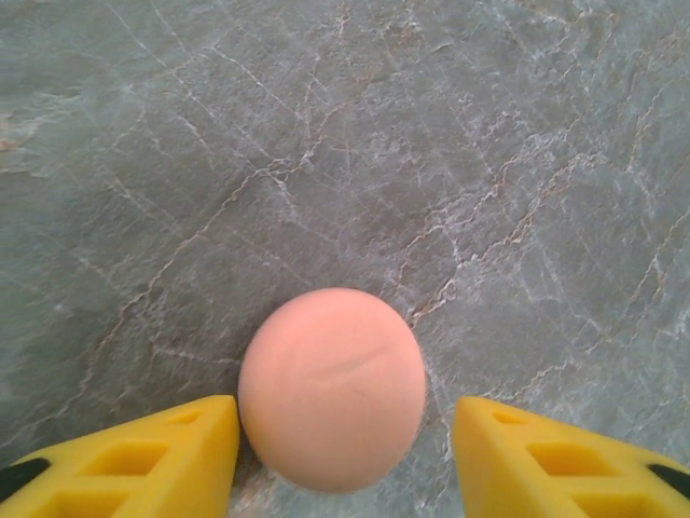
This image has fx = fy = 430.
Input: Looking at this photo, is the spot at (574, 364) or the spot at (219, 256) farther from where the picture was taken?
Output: spot at (574, 364)
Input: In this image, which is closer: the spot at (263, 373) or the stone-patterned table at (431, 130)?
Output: spot at (263, 373)
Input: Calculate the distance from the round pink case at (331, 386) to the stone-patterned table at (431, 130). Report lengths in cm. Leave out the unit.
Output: 9.7
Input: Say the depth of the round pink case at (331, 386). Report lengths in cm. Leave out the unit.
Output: 9.8
